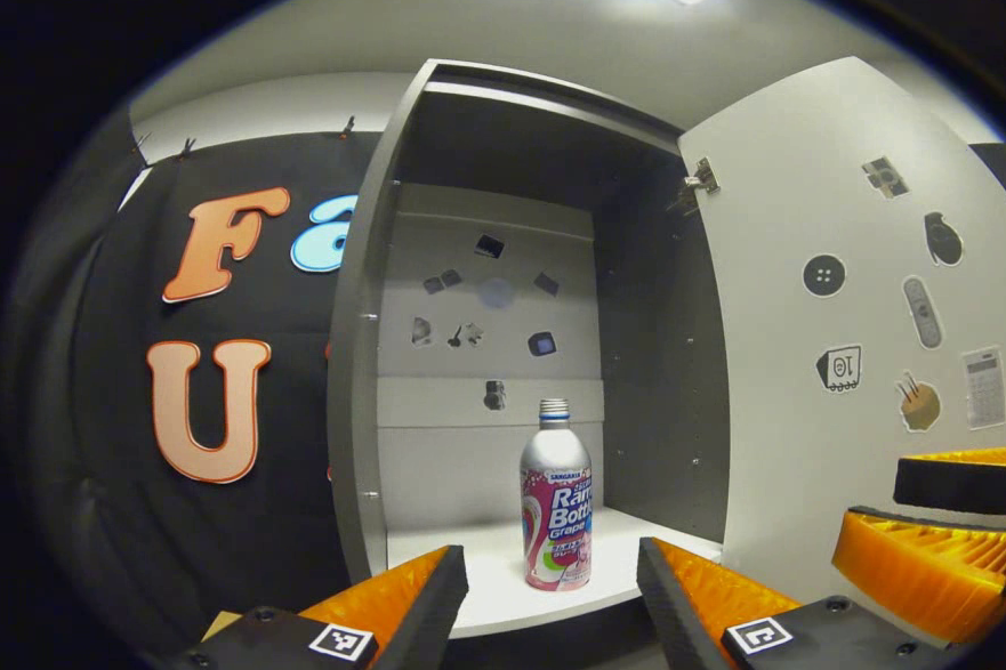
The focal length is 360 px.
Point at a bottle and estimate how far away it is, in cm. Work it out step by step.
Location: (554, 455)
Edge pixels: (522, 494), (592, 494)
Apparent span = 592 − 522 = 70 px
True span ≈ 6.0 cm
Depth = focal length × true span ÷ apparent span = 360 × 6.0 ÷ 70 = 30.9 cm
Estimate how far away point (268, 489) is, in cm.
51.7
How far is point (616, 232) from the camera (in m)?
0.56
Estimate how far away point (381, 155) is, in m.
0.21
